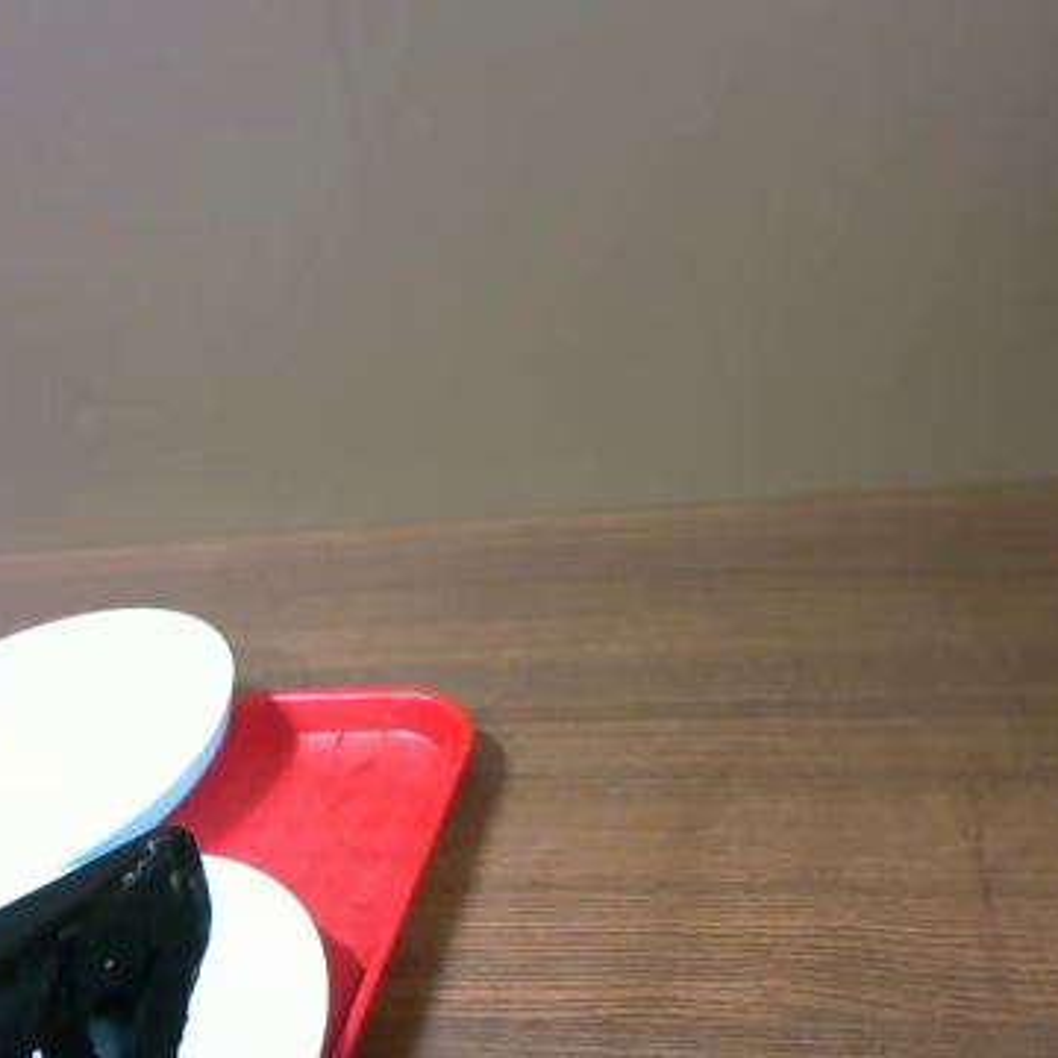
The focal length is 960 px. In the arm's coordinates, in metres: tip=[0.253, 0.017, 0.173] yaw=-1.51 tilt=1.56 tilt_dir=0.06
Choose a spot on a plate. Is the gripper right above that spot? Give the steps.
Plate: at (36, 750)
Spot straight below the gripper: below the image
Error right in the image ~ -0.309 m
Error up in the image ~ 0.276 m
Image right, in the arm's axes = (cos(yaw), sin(yaw)) = (cos(-1.51), sin(-1.51)) = (0.061, -0.998)
Image up, in the arm's axes = (-sin(yaw), cos(yaw)) = (0.998, 0.061)
Move = error right * image right + error up * image up = -0.309 * (0.061, -0.998) + 0.276 * (0.998, 0.061) = (0.257, 0.325) m
Goal = tip + move = (0.253, 0.017) + (0.257, 0.325) = (0.510, 0.342) m
Length of the move = sqrt(0.257**2 + 0.325**2) = 0.414 m
Lined up (within 0.02 m)? 0.414 >= 0.02, so no
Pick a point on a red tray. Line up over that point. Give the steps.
Red tray: at (315, 803)
Spot straight below the gripper: below the image
Error right in the image ~ -0.163 m
Error up in the image ~ 0.233 m
Image right, in the arm's axes = (cos(yaw), sin(yaw)) = (cos(-1.51), sin(-1.51)) = (0.061, -0.998)
Image up, in the arm's axes = (-sin(yaw), cos(yaw)) = (0.998, 0.061)
Move = error right * image right + error up * image up = -0.163 * (0.061, -0.998) + 0.233 * (0.998, 0.061) = (0.223, 0.177) m
Goal = tip + move = (0.253, 0.017) + (0.223, 0.177) = (0.476, 0.194) m
Length of the move = sqrt(0.223**2 + 0.177**2) = 0.285 m
Lined up before the move (within 0.02 m)? 0.285 >= 0.02, so no
